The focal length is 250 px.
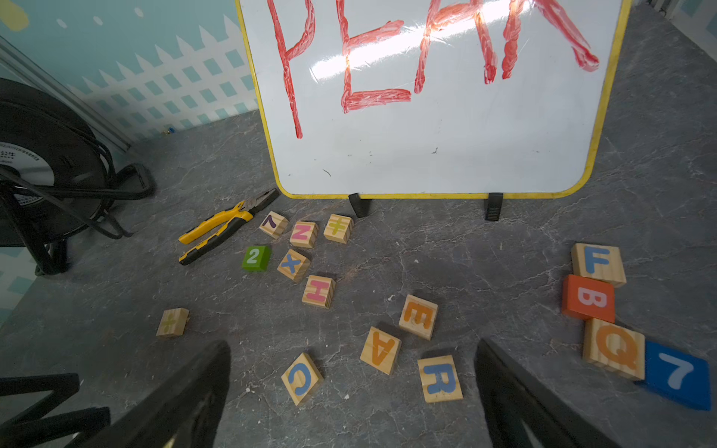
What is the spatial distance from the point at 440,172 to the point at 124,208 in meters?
0.65

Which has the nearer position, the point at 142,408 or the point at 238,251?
the point at 142,408

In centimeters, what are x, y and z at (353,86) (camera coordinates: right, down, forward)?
(0.1, -13.8, 28.5)

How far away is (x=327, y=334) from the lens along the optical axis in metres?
0.27

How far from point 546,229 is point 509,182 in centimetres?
5.8

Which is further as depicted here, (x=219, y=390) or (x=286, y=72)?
(x=286, y=72)

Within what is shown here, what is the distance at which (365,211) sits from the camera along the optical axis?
335mm

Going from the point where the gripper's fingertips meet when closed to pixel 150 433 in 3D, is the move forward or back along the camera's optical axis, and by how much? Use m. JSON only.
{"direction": "back", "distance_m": 0.041}

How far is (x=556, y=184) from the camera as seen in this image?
0.25m

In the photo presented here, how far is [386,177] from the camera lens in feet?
1.02

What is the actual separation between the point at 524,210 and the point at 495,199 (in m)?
0.04

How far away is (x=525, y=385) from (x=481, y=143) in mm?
242

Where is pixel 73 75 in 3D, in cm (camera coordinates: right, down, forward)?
(-67.6, -31.9, 60.4)

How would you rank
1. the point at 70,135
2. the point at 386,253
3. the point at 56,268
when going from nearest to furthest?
the point at 386,253, the point at 70,135, the point at 56,268

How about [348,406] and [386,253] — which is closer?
[348,406]

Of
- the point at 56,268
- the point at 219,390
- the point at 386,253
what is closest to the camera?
the point at 219,390

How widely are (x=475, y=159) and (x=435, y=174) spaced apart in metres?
0.04

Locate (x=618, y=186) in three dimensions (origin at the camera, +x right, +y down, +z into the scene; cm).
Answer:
(27.4, -2.9, 25.8)

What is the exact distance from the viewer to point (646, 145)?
0.27 m

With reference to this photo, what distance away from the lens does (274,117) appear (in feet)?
1.09

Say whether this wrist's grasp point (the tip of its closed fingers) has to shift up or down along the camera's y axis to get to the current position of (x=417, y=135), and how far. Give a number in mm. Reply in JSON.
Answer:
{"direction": "up", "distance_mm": 136}

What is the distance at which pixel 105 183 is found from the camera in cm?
48.6

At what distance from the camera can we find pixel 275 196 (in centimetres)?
40.6

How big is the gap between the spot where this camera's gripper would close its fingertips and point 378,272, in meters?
0.20

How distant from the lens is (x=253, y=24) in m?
0.29

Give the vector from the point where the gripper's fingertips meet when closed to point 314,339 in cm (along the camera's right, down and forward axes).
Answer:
(-4.2, 7.4, 17.9)

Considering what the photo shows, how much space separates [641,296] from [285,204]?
401mm
